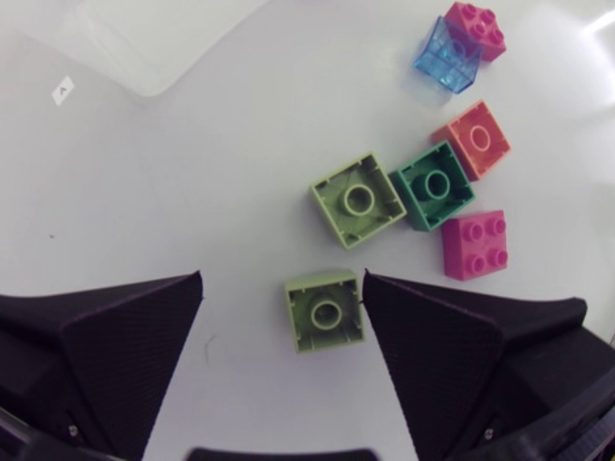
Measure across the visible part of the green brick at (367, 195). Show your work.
Physical size: about 3.1 cm
Edges: (327, 218), (390, 183)
Size in pixels = sqrt((390 - 327)^2 + (218 - 183)^2) = 72 px
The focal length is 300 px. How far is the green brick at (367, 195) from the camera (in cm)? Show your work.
Depth = focal length * physical size / size in pixels = 300 * 3.1 / 72 = 12.9 cm
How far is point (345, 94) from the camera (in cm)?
14.6
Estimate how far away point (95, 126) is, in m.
0.15
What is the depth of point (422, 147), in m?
0.14
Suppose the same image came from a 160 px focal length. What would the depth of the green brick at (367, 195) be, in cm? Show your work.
Depth = focal length * physical size / size in pixels = 160 * 3.1 / 72 = 6.9 cm
